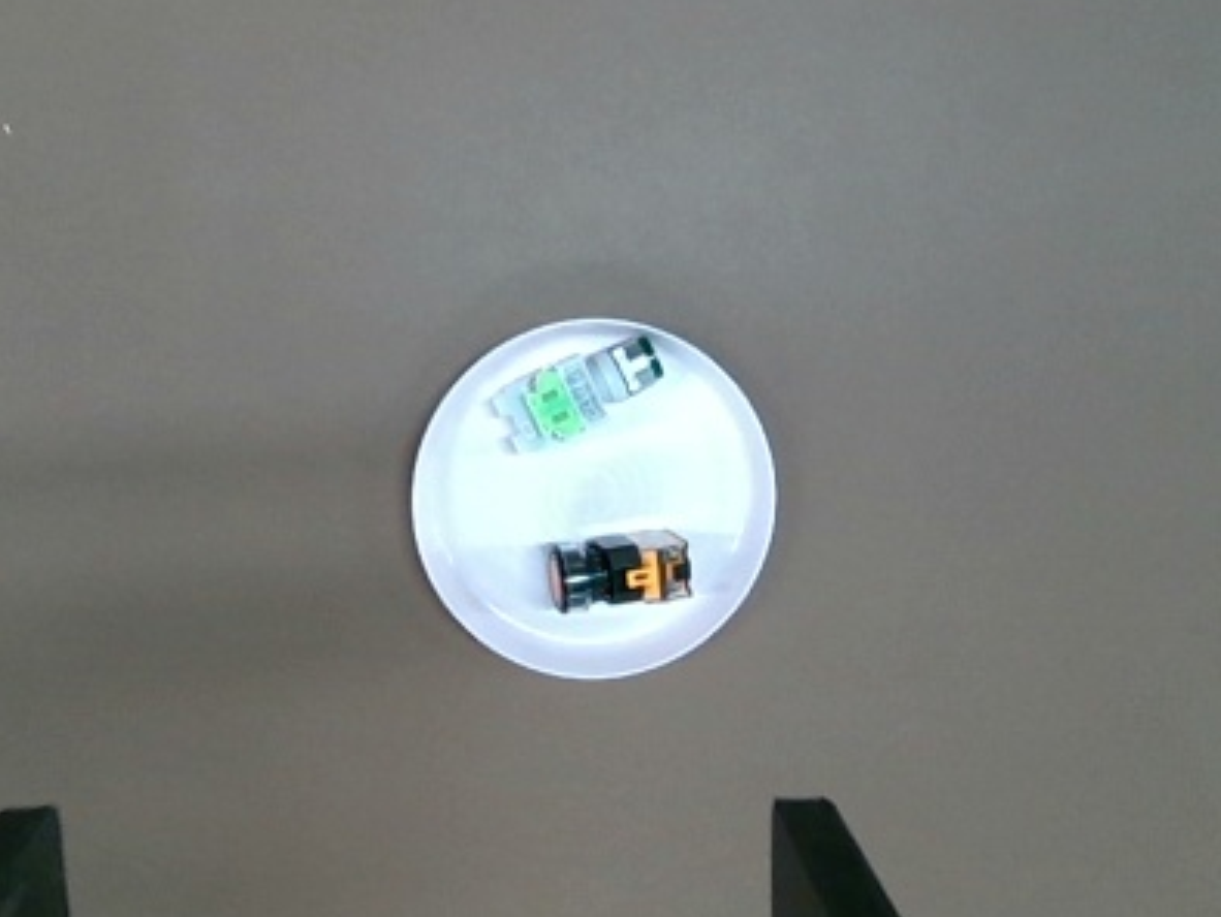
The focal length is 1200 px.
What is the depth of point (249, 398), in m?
0.614
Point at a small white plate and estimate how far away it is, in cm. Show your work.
Position in the image: (680, 460)
Edges: (413, 498), (773, 498)
Span in pixels = 773 - 413 = 360 px
Real span ≈ 18.3 cm
Depth = focal length * real span / span in pixels = 1200 * 18.3 / 360 = 61.0 cm
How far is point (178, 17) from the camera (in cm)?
59.7
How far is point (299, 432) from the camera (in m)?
0.616
